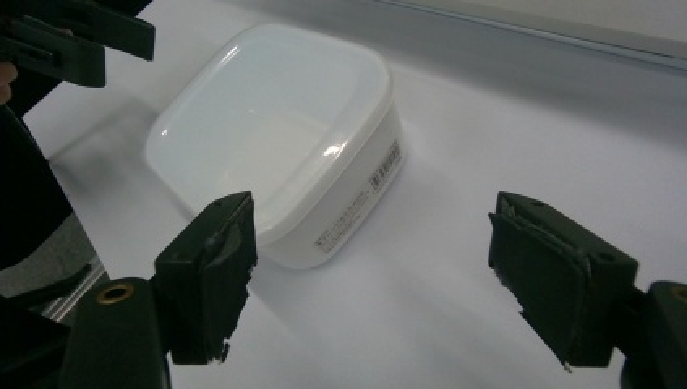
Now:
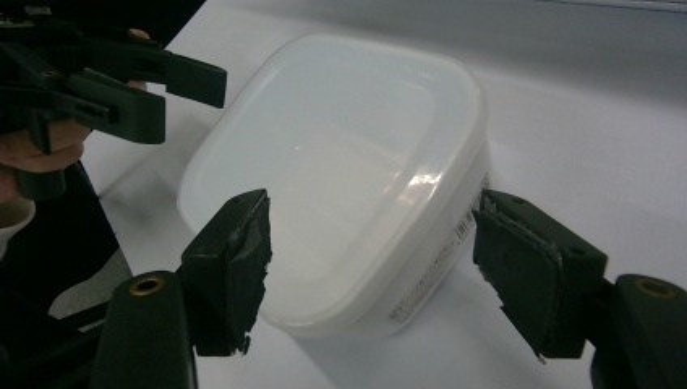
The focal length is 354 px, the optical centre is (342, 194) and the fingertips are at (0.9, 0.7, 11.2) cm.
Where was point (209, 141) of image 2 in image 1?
[173, 105]
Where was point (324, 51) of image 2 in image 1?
[275, 37]
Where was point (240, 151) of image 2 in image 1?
[202, 113]
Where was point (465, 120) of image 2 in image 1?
[374, 93]
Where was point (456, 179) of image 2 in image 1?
[364, 136]
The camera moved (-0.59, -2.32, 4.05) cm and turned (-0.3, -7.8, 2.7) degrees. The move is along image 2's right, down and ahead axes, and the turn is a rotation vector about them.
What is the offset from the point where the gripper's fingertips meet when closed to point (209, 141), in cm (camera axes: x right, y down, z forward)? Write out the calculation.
Match in image 1: (173, 105)
Lens distortion: small
With the camera's turn undone = (173, 105) rotated by (0.3, 7.8, -2.7) degrees = (225, 114)
Shift in y = 114 - 141 = -27 px
Pixels from centre = 114 - 194 = -80 px
Depth = (focal length * move down - pixels from centre * move ahead) / shift = (354 * (-2.32) - (-80) * 4.05) / (-27) = (-821.28 - (-324)) / (-27) = -497.28 / (-27) = 18.4 cm
Right of the camera = (x - centre x) * depth / focal length = (209 - 342) * 18.4 / 354 = -6.9 cm
Down from the camera = (y - centre y) * depth / focal length = (141 - 194) * 18.4 / 354 = -2.8 cm
Offset = (right, down, depth) - fingertips = (-6.9, -2.8, 18.4) - (0.9, 0.7, 11.2) = (-7.8, -3.5, 7.2) cm
Between the fingers? no
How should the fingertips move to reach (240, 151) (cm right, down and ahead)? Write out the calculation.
Match in image 1: (202, 113)
Lens distortion: small
With the camera's turn undone = (202, 113) rotated by (0.3, 7.8, -2.7) degrees = (252, 120)
Shift in y = 120 - 151 = -31 px
Pixels from centre = 120 - 194 = -74 px
Depth = (focal length * move down - pixels from centre * move ahead) / shift = (354 * (-2.32) - (-74) * 4.05) / (-31) = (-821.28 - (-299.7)) / (-31) = -521.58 / (-31) = 16.8 cm
Right of the camera = (x - centre x) * depth / focal length = (240 - 342) * 16.8 / 354 = -4.8 cm
Down from the camera = (y - centre y) * depth / focal length = (151 - 194) * 16.8 / 354 = -2.0 cm
Offset = (right, down, depth) - fingertips = (-4.8, -2.0, 16.8) - (0.9, 0.7, 11.2) = (-5.7, -2.7, 5.6) cm
Between the fingers? no
